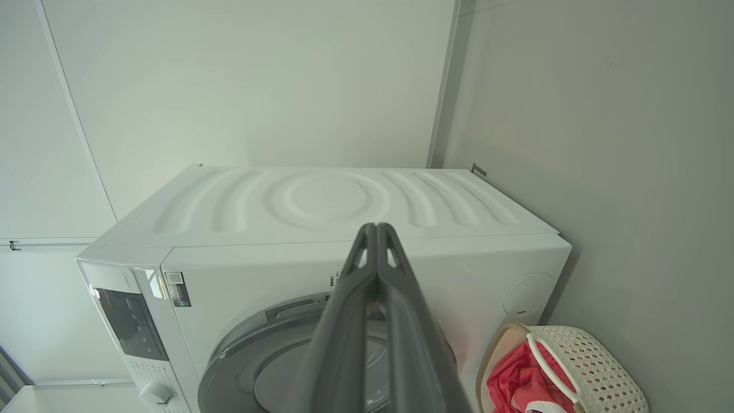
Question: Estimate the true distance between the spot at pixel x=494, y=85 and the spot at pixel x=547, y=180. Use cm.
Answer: 21.7 cm

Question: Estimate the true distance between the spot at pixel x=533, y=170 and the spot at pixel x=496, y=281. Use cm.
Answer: 19.5 cm

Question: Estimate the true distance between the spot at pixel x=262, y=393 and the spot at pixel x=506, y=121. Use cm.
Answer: 55.1 cm

